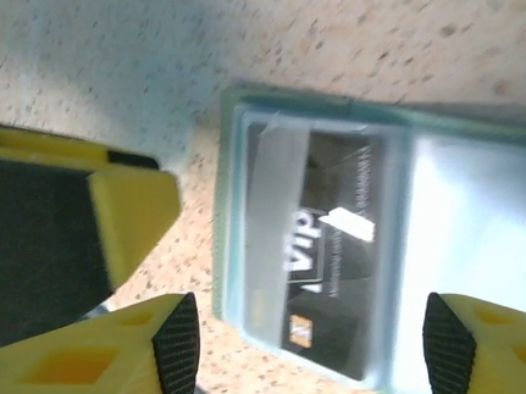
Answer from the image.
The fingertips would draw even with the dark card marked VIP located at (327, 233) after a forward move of 7 cm.
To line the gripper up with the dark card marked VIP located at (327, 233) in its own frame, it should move 1 cm to the right and 3 cm down.
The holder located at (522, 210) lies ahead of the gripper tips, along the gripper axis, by 5 cm.
